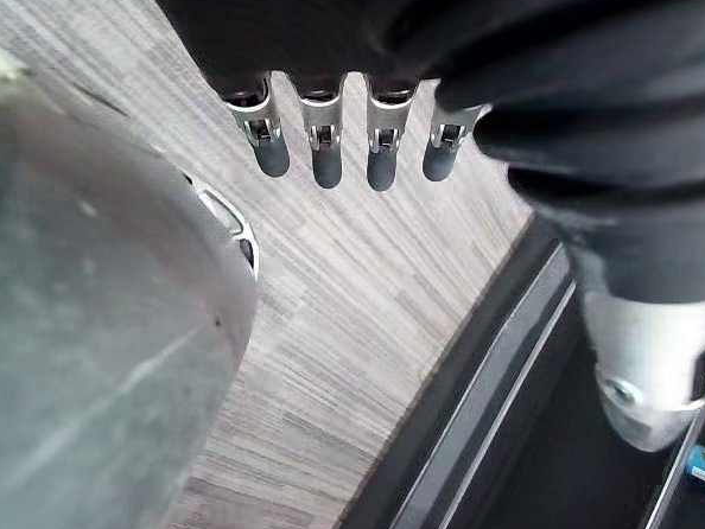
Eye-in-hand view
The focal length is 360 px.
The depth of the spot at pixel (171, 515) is 640 mm.
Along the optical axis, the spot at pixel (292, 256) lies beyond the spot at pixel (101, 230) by 537 mm.
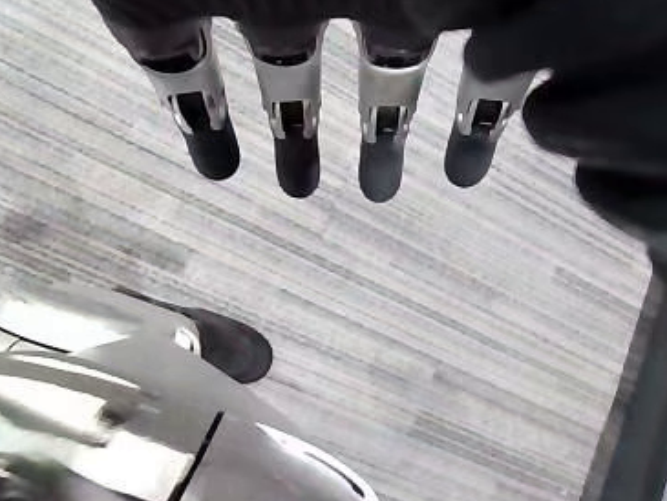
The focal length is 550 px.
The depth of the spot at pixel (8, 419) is 152 mm.
